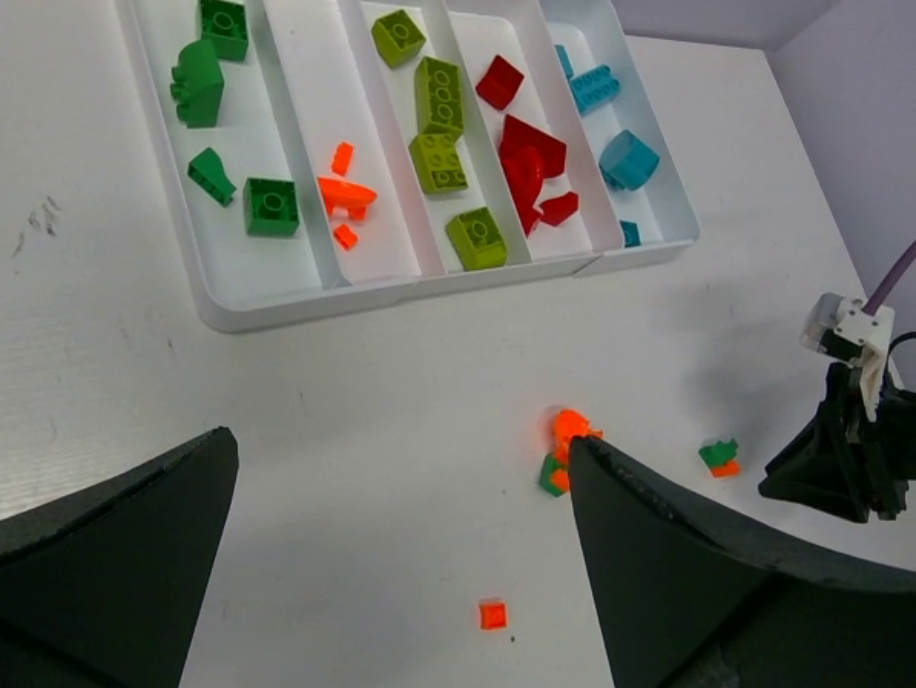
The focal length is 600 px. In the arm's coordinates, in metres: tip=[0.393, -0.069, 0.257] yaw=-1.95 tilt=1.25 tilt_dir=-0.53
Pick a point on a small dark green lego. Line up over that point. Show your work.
Small dark green lego: pixel (267, 200)
Where the gripper would land: (245, 520)
Error right in the image ≈ -0.011 m (as if seen from straight overhead; perspective puts the point's pixel right of the landing spot)
Error up in the image ≈ 0.207 m
Image right, in the arm's axes = (cos(yaw), sin(yaw)) = (cos(-1.95), sin(-1.95)) = (-0.370, -0.929)
Image up, in the arm's axes = (-sin(yaw), cos(yaw)) = (0.929, -0.370)
Move = error right · image right + error up · image up = -0.011 · (-0.370, -0.929) + 0.207 · (0.929, -0.370) = (0.196, -0.066) m
New position = tip + move = (0.393, -0.069) + (0.196, -0.066) = (0.589, -0.135) m
Length of the move = √(0.196² + (-0.066)²) = 0.207 m
Lined up before the move (within 0.02 m)? 0.207 ≥ 0.02, so no
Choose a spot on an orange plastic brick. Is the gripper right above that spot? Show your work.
Orange plastic brick: pixel (342, 157)
Where the gripper would land: (245, 520)
Error right in the image ≈ 0.038 m
Error up in the image ≈ 0.263 m
Image right, in the arm's axes = (cos(yaw), sin(yaw)) = (cos(-1.95), sin(-1.95)) = (-0.370, -0.929)
Image up, in the arm's axes = (-sin(yaw), cos(yaw)) = (0.929, -0.370)
Move = error right · image right + error up · image up = 0.038 · (-0.370, -0.929) + 0.263 · (0.929, -0.370) = (0.230, -0.133) m
New position = tip + move = (0.393, -0.069) + (0.230, -0.133) = (0.623, -0.202) m
Length of the move = √(0.230² + (-0.133)²) = 0.266 m
Lined up (within 0.02 m)? 0.266 ≥ 0.02, so no
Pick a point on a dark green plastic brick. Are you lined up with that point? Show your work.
Dark green plastic brick: pixel (230, 34)
Where the gripper would land: (245, 520)
Error right in the image ≈ -0.052 m
Error up in the image ≈ 0.332 m
Image right, in the arm's axes = (cos(yaw), sin(yaw)) = (cos(-1.95), sin(-1.95)) = (-0.370, -0.929)
Image up, in the arm's axes = (-sin(yaw), cos(yaw)) = (0.929, -0.370)
Move = error right · image right + error up · image up = -0.052 · (-0.370, -0.929) + 0.332 · (0.929, -0.370) = (0.328, -0.075) m
New position = tip + move = (0.393, -0.069) + (0.328, -0.075) = (0.721, -0.144) m
Length of the move = √(0.328² + (-0.075)²) = 0.336 m
Lined up (within 0.02 m)? 0.336 ≥ 0.02, so no
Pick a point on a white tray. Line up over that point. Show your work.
White tray: pixel (312, 88)
Where the gripper would land: (245, 520)
Error right in the image ≈ 0.012 m
Error up in the image ≈ 0.319 m
Image right, in the arm's axes = (cos(yaw), sin(yaw)) = (cos(-1.95), sin(-1.95)) = (-0.370, -0.929)
Image up, in the arm's axes = (-sin(yaw), cos(yaw)) = (0.929, -0.370)
Move = error right · image right + error up · image up = 0.012 · (-0.370, -0.929) + 0.319 · (0.929, -0.370) = (0.292, -0.129) m
New position = tip + move = (0.393, -0.069) + (0.292, -0.129) = (0.685, -0.198) m
Length of the move = √(0.292² + (-0.129)²) = 0.319 m
Lined up before the move (within 0.02 m)? 0.319 ≥ 0.02, so no
